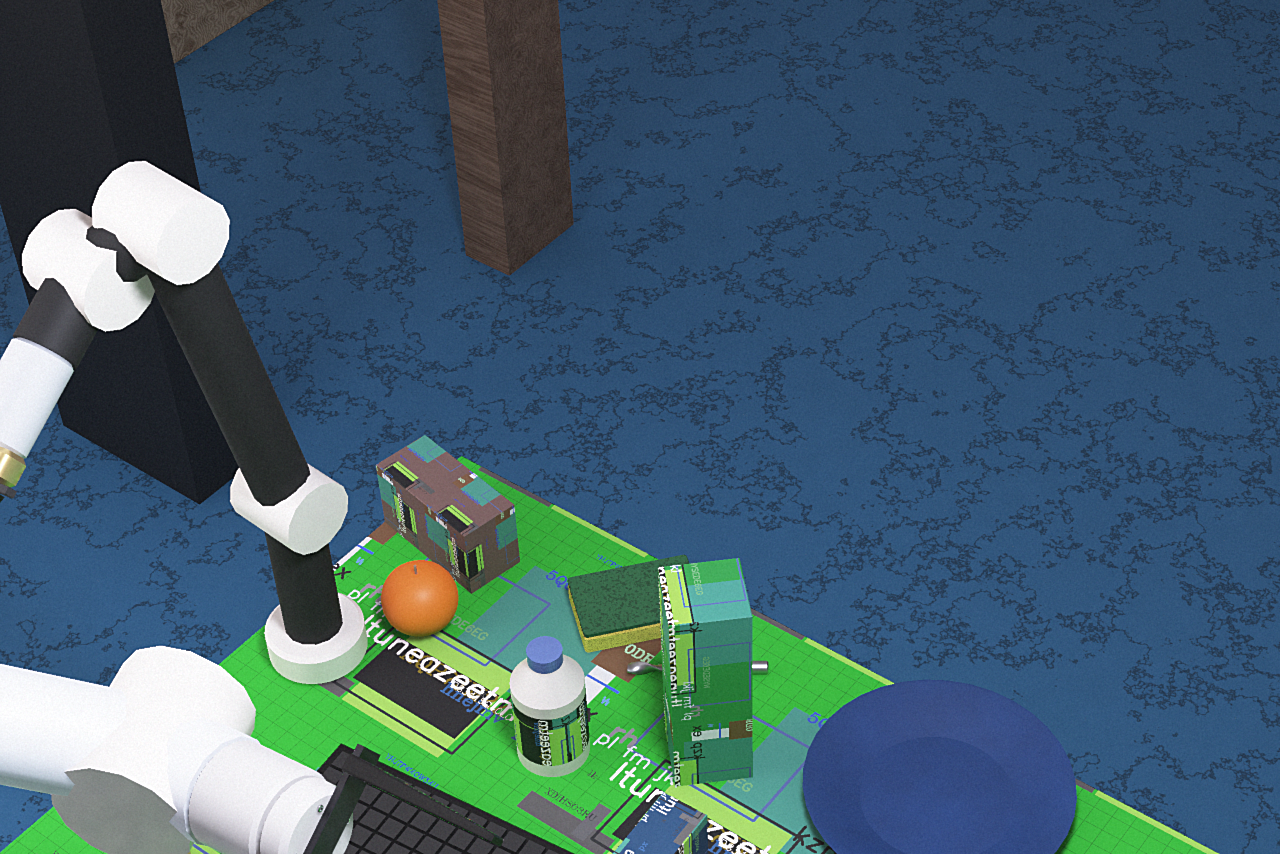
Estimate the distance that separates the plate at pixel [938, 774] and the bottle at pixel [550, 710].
About 0.3 m.
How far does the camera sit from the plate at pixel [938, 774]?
About 1.9 m.
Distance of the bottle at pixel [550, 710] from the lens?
About 1.8 m.
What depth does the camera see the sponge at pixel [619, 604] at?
About 2.0 m.
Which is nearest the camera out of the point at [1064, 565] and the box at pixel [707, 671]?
The box at pixel [707, 671].
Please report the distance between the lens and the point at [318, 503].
About 1.9 m.
